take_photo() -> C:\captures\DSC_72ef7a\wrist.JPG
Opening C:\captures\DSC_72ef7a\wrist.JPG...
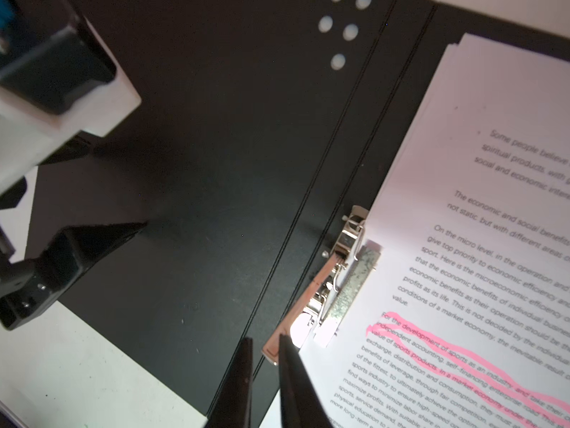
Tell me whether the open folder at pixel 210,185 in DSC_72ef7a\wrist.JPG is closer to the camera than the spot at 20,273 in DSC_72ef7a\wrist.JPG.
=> no
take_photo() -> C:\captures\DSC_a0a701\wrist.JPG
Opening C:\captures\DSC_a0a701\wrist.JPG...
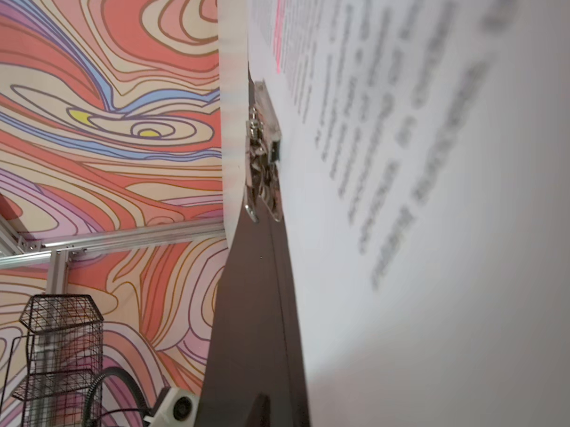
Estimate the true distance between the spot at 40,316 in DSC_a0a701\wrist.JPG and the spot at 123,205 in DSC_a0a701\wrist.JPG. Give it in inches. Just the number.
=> 10.2
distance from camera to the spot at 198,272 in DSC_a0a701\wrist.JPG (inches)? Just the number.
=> 30.1
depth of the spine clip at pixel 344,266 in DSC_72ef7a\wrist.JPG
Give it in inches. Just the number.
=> 6.1
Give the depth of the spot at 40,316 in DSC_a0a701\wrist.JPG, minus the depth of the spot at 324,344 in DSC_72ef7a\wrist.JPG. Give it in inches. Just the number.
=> 17.9
